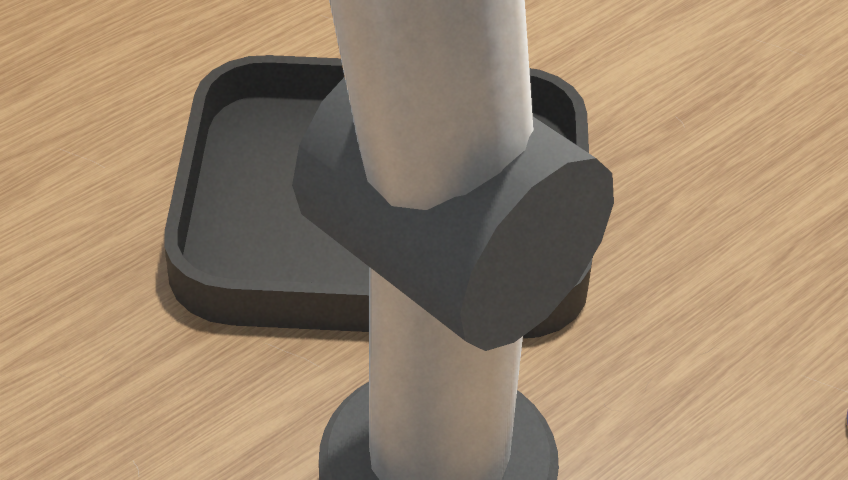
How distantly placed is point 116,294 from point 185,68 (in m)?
0.176

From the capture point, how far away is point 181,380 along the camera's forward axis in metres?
0.750

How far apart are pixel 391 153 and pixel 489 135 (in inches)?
1.28

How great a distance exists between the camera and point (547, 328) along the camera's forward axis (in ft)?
2.534

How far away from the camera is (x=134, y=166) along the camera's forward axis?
85.2cm

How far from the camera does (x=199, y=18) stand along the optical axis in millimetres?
942

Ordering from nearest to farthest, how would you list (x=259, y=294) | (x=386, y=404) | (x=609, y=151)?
(x=386, y=404) → (x=259, y=294) → (x=609, y=151)

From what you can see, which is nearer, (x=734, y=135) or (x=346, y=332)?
(x=346, y=332)

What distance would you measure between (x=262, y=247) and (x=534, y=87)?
18.1 centimetres

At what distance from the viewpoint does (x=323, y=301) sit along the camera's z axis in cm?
76.0

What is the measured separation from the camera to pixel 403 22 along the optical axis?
464 mm

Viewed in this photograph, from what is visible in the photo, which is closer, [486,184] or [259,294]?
[486,184]

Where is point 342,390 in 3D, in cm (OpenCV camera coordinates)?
(-3.8, 7.0, 74.8)

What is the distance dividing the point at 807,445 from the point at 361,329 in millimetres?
216

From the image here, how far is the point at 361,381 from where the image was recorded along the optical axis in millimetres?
752

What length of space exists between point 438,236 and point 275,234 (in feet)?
0.970

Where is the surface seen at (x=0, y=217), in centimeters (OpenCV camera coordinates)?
(-21.8, -1.2, 82.2)

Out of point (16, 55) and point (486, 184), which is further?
point (16, 55)

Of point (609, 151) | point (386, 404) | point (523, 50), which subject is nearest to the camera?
point (523, 50)

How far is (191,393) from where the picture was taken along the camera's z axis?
745mm

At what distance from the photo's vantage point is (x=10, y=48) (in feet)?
3.013

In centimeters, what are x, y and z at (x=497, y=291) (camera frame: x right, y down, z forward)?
(2.5, 1.8, 54.4)

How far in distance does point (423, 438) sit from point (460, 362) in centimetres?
4.9
